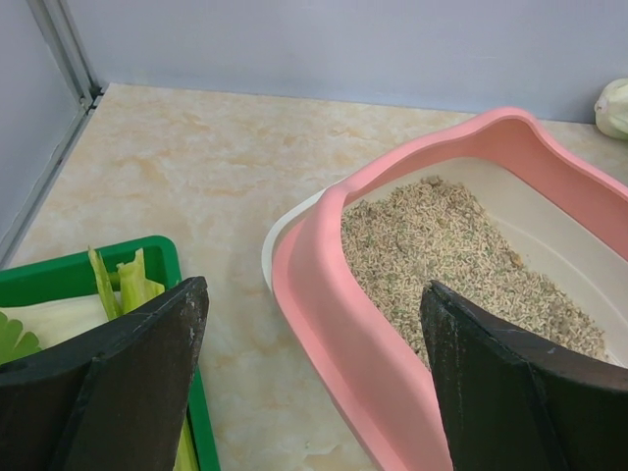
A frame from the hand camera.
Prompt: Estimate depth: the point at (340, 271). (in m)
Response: 0.258 m

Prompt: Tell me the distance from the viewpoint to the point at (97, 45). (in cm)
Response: 56.3 cm

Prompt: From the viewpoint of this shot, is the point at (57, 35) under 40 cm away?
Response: No

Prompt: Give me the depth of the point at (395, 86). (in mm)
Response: 596 mm

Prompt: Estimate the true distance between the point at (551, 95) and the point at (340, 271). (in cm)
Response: 51.4 cm

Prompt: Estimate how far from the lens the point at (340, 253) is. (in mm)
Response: 262 mm

